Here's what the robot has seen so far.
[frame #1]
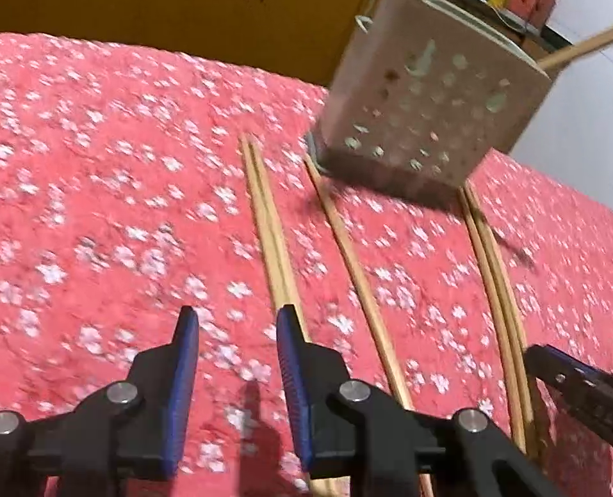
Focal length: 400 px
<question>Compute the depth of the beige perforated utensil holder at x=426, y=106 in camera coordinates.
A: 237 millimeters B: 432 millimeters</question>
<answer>A</answer>
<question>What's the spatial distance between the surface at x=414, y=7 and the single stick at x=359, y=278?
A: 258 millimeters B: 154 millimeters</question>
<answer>B</answer>
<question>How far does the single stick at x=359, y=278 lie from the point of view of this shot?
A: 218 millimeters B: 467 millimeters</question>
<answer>A</answer>
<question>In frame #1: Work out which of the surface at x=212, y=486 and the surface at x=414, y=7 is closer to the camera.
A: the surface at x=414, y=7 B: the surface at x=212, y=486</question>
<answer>B</answer>
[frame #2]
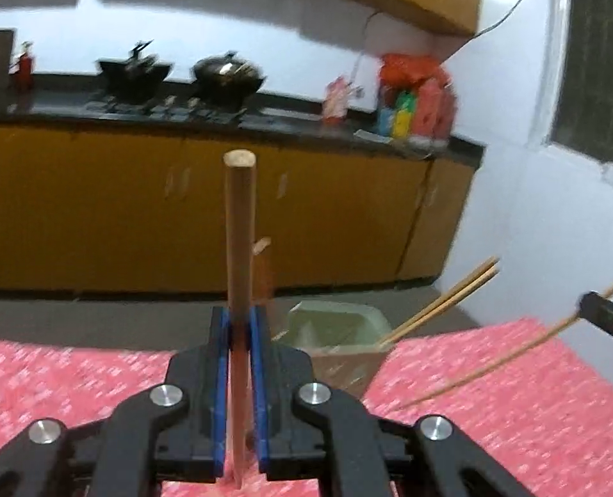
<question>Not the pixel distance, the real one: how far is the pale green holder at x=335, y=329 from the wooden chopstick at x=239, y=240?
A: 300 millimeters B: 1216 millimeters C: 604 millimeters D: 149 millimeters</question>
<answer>A</answer>
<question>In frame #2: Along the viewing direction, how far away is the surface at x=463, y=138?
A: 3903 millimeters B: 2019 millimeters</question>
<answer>B</answer>
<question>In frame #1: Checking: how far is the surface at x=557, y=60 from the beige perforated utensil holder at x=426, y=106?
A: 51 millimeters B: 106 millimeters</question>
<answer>B</answer>
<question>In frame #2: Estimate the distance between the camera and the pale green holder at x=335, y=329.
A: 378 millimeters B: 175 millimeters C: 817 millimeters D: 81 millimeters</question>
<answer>A</answer>
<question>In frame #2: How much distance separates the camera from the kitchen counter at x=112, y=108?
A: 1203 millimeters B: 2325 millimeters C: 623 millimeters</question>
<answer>A</answer>
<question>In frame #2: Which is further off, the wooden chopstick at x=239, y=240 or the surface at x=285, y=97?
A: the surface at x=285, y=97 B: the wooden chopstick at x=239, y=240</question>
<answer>A</answer>
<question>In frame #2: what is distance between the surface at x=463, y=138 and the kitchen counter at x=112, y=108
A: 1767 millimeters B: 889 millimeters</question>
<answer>A</answer>
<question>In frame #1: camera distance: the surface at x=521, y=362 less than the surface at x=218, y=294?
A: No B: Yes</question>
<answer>A</answer>
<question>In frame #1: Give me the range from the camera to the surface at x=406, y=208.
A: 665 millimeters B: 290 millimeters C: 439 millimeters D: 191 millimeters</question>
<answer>B</answer>
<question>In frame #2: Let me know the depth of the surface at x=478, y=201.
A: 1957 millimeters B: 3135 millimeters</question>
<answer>A</answer>
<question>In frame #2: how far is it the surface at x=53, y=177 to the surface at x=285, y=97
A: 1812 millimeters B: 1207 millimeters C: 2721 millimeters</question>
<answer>B</answer>
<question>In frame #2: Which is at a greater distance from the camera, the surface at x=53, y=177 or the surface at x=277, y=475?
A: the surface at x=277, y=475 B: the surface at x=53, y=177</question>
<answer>B</answer>
